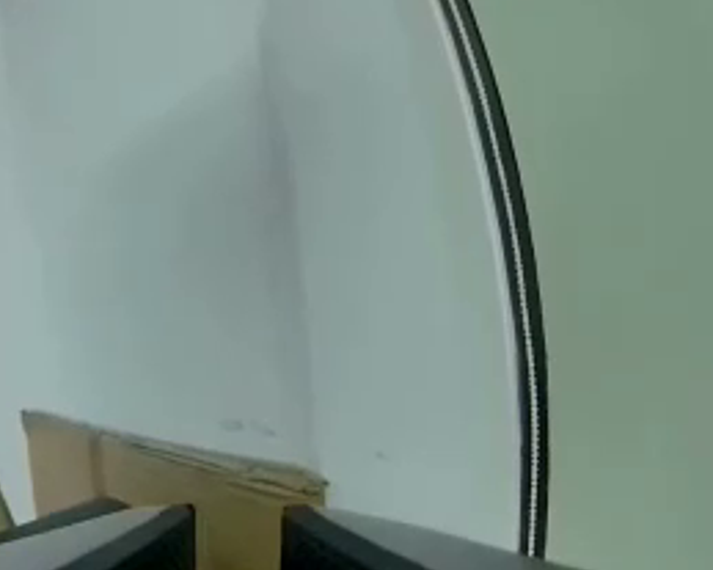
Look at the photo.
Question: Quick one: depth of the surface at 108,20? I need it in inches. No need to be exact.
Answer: About 18 in

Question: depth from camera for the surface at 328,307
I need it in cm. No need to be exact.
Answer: About 26 cm

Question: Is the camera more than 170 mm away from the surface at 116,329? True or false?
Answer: True

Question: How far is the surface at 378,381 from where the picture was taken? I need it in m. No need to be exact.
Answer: About 0.24 m

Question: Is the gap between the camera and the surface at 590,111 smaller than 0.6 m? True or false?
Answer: True

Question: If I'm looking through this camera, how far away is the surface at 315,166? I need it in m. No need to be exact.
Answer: About 0.27 m

